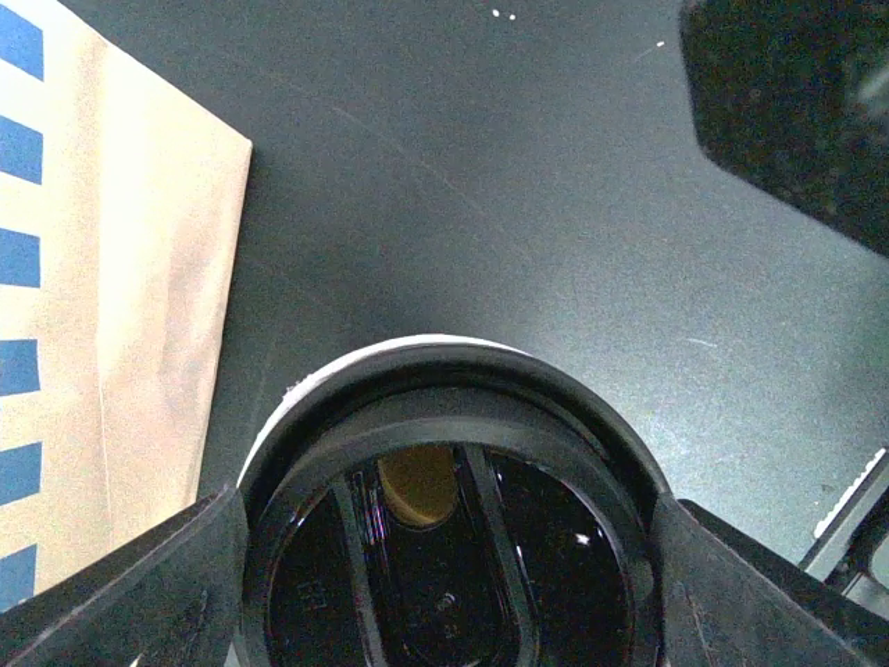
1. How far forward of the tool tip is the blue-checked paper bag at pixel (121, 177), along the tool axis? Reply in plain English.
Estimated 8.3 cm.
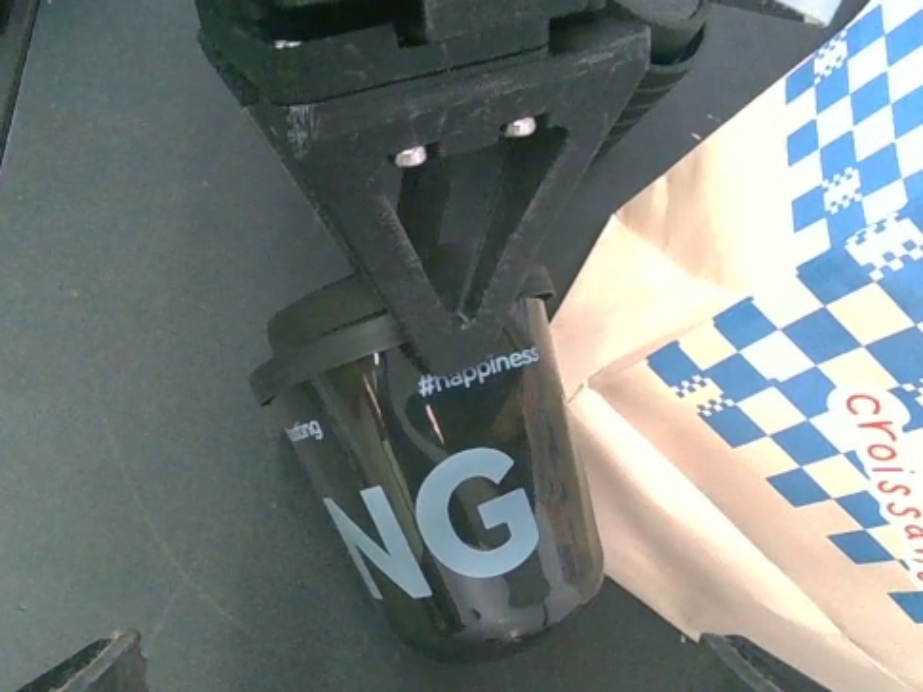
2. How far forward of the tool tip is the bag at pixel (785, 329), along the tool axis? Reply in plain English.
Estimated 8.5 cm.
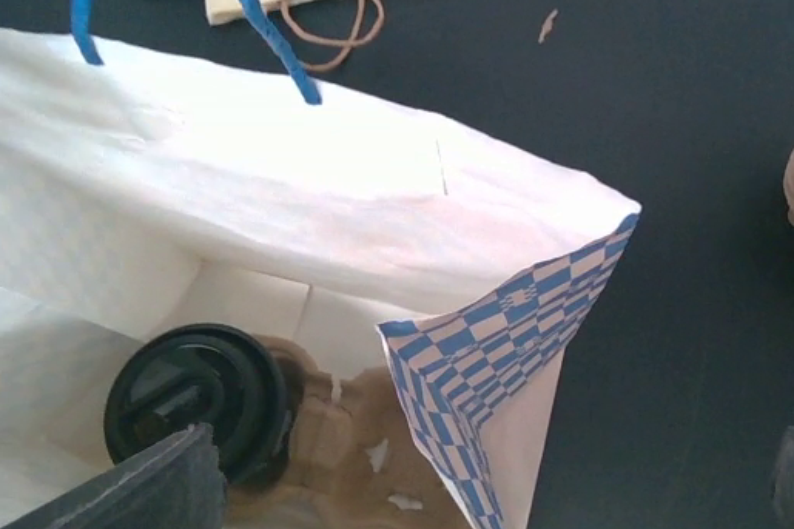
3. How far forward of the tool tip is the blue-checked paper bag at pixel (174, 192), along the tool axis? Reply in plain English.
Estimated 18.2 cm.
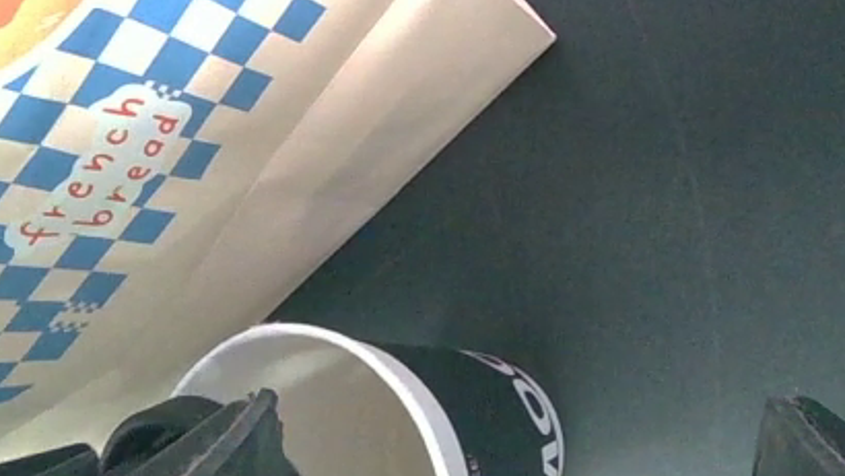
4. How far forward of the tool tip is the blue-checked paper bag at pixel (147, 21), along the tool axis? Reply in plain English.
Estimated 10.0 cm.
